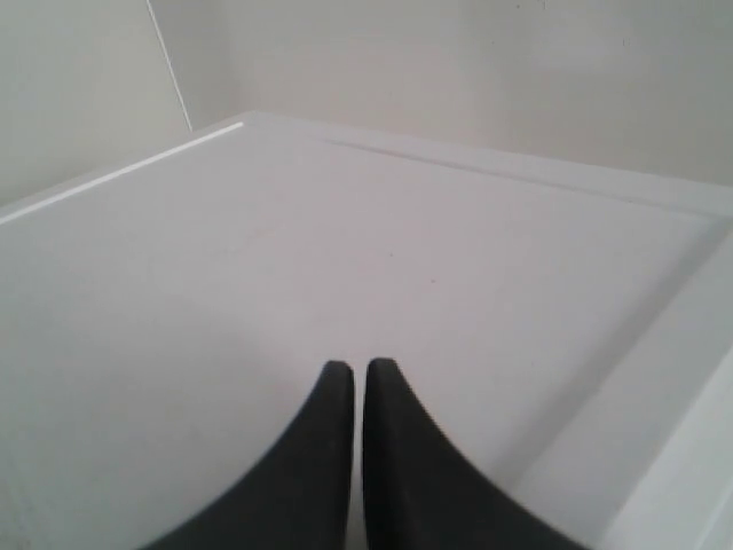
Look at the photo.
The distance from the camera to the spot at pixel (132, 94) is 86.4 cm.
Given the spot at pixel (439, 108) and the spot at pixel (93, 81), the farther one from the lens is the spot at pixel (93, 81).
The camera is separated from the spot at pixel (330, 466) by 7.7 cm.
